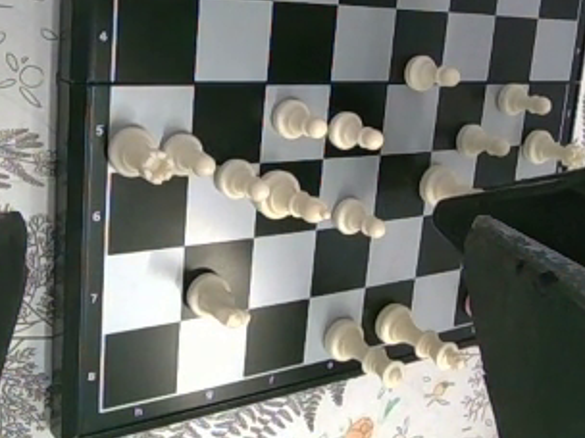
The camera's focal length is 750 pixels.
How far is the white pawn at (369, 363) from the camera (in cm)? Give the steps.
Real span ≈ 3.9 cm
Edge pixels: (330, 327), (394, 385)
Span in the image = √((394 - 330)² + (385 - 327)²) = 86 px
Depth = focal length × real span / span in the image = 750 × 3.9 / 86 = 34.0 cm
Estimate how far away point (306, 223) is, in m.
0.32
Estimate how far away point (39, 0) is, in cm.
26.2
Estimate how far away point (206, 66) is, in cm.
28.3
